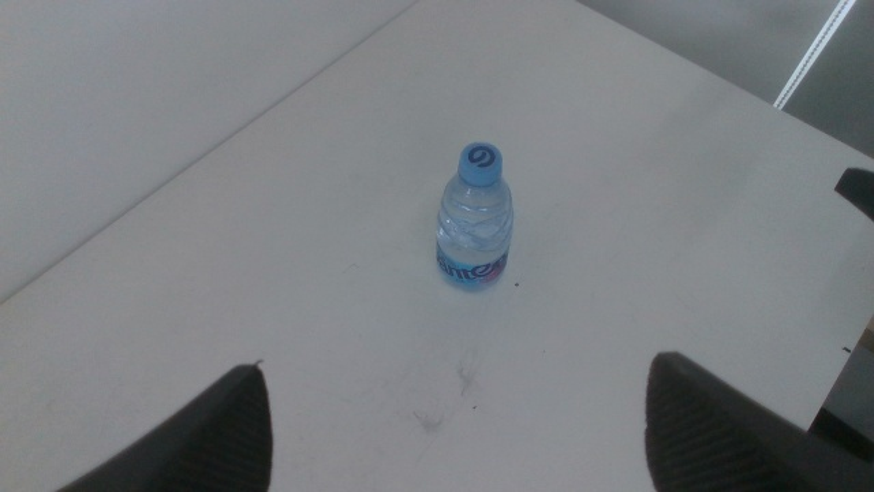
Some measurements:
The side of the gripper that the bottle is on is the right.
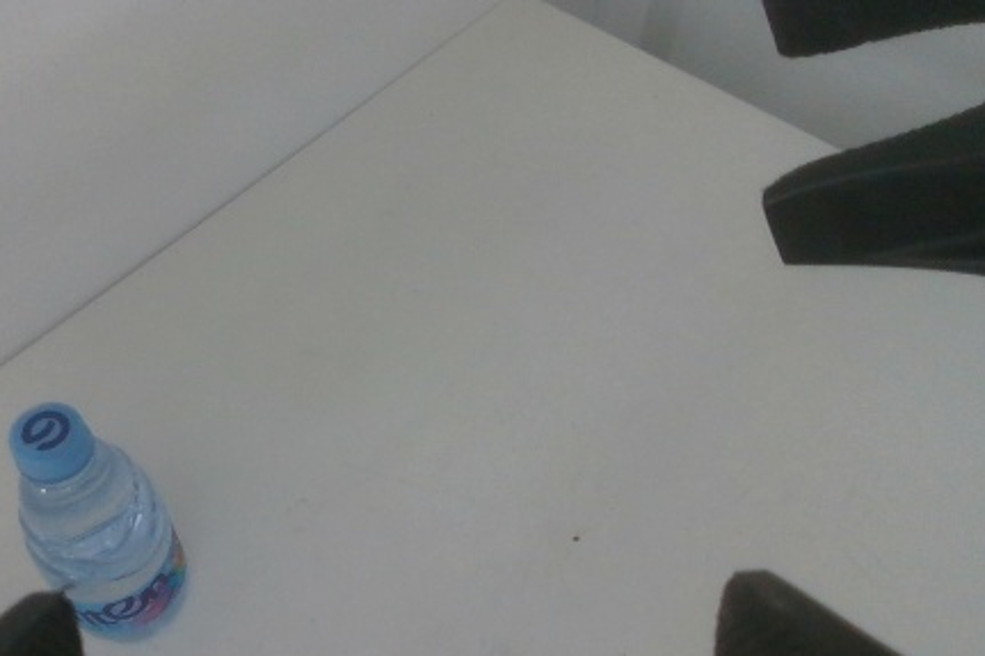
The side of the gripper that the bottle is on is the left.
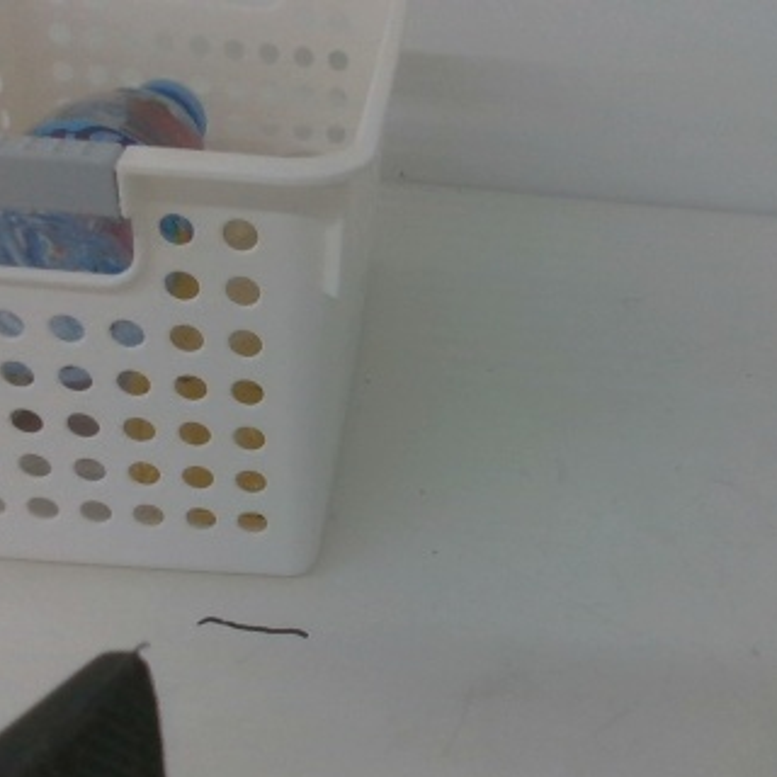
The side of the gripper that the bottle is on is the left.
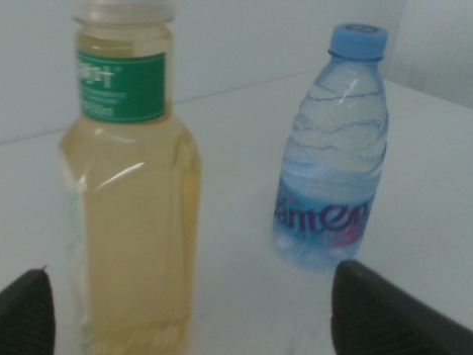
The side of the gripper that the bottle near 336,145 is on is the right.
